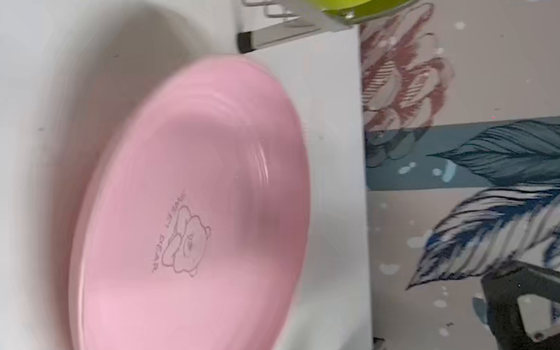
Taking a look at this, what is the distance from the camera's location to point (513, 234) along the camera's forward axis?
77.1 cm

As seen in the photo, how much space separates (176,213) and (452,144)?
590 mm

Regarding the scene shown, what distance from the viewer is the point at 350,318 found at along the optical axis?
661 millimetres

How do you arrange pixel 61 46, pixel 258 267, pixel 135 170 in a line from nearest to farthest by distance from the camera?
pixel 61 46
pixel 135 170
pixel 258 267

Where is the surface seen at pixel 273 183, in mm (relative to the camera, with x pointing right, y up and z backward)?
(-8, -6, -379)

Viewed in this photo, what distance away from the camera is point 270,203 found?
0.381m

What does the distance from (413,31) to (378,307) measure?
39.6 centimetres

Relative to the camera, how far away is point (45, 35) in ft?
0.644

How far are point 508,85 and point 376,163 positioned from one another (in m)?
0.186

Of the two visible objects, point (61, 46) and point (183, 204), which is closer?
point (61, 46)

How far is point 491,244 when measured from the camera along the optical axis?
2.561 feet

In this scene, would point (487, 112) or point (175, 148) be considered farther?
point (487, 112)

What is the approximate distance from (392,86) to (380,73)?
0.027m

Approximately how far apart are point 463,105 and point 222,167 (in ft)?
1.771

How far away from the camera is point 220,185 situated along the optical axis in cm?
32.8

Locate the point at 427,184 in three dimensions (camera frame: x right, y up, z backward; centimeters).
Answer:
(19.8, -1.3, -80.6)

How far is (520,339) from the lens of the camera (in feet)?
0.811

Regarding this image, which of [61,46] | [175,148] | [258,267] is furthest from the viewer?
[258,267]

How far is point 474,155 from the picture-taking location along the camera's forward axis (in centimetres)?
78.2

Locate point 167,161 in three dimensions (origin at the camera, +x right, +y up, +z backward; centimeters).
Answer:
(-6.5, 0.7, -27.1)

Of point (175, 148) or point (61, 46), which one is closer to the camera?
point (61, 46)

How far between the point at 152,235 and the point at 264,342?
139mm

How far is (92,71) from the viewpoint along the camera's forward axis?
0.738ft
